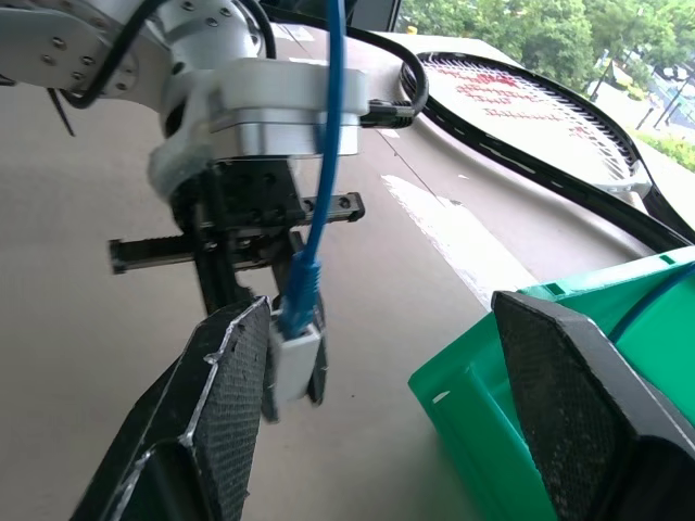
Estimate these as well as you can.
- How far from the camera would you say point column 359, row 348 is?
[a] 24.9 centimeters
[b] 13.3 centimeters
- [a] 24.9 centimeters
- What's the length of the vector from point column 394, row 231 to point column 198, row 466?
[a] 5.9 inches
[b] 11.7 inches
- [b] 11.7 inches
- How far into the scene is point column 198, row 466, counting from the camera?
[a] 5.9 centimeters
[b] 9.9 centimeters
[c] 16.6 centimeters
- [a] 5.9 centimeters
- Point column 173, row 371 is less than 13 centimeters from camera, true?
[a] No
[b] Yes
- [b] Yes
